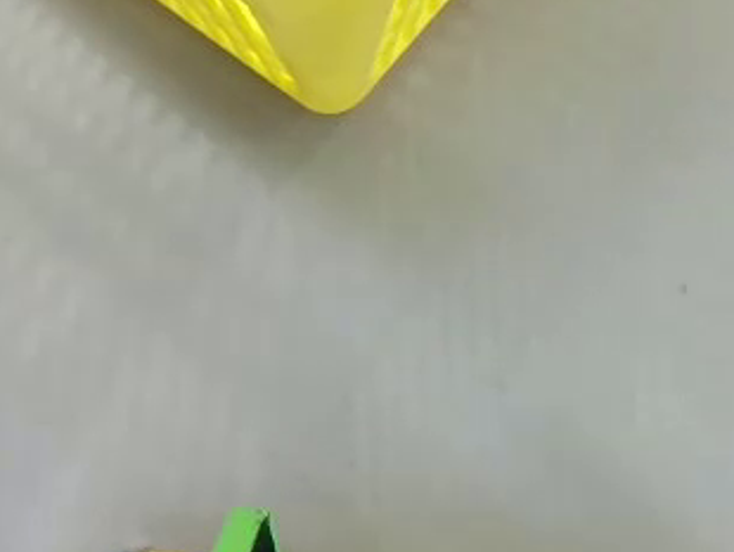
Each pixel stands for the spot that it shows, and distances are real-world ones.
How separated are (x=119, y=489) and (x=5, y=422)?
0.043 meters

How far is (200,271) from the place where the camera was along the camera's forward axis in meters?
0.261

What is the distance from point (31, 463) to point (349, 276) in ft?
0.381

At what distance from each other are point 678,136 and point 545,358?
0.086 m

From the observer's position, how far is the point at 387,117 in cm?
26.8

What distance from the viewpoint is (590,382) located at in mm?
252

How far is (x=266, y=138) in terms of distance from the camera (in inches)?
10.53

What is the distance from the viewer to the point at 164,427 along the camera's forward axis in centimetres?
25.3

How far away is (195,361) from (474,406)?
0.085 meters

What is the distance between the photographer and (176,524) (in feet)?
0.815

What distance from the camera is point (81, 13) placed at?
0.277m

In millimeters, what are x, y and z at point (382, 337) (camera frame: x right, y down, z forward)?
(4, 18, 256)

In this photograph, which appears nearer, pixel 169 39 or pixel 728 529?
pixel 728 529

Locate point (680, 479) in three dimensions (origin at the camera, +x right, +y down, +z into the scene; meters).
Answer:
(0.095, 0.063, 0.246)

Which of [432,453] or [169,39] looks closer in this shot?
[432,453]

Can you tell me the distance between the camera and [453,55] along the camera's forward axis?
0.889ft

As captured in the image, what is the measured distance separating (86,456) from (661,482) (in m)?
0.176

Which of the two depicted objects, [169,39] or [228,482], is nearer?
[228,482]

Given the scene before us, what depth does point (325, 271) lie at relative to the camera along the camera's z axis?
26.0 centimetres

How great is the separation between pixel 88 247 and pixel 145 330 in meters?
0.033

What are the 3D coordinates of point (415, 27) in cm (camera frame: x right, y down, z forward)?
(1.3, -7.3, 24.6)
